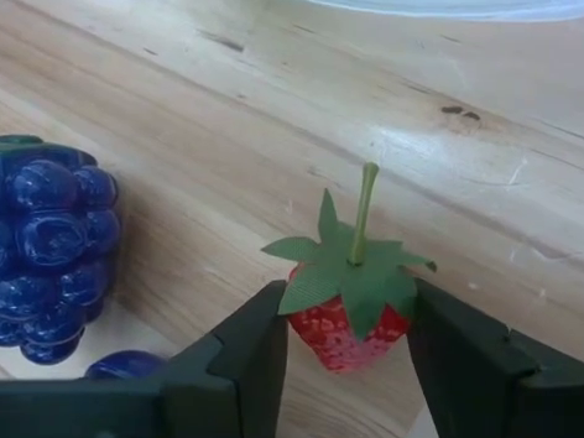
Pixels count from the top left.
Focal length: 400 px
hmm, the grapes... left of my hand or right? Answer in a sentence. -> That's left.
Are my finger tips less than 40 millimetres off from the red strawberry? -> Yes
